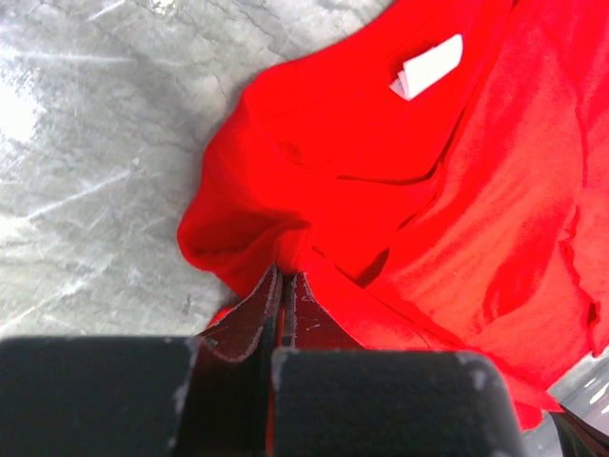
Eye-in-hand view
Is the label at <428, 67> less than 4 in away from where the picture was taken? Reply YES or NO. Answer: NO.
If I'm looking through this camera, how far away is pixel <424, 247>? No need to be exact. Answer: 9 in.
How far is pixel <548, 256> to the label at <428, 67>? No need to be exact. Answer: 8 in.
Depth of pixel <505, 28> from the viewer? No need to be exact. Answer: 7 in.
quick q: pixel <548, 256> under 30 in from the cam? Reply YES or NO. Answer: YES.
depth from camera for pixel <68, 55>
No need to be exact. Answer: 5 in.
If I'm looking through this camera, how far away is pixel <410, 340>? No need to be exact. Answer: 11 in.
